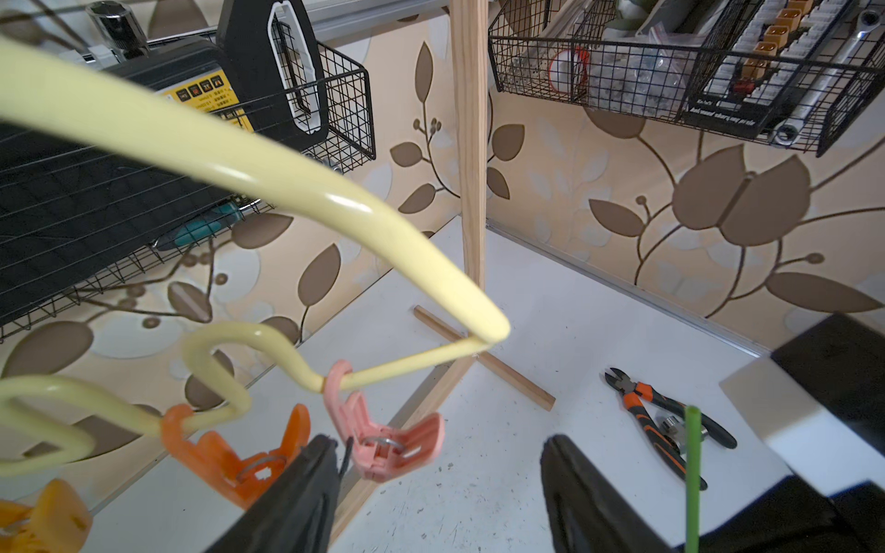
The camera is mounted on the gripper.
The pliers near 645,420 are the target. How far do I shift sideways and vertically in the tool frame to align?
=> 275 millimetres right, 265 millimetres down
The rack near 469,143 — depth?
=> 267 millimetres
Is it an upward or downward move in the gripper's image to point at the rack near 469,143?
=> up
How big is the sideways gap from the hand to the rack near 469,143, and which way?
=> 24 millimetres right
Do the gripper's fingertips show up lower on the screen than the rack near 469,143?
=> yes
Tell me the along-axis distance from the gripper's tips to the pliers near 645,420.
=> 226 millimetres
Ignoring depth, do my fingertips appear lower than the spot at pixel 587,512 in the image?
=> no
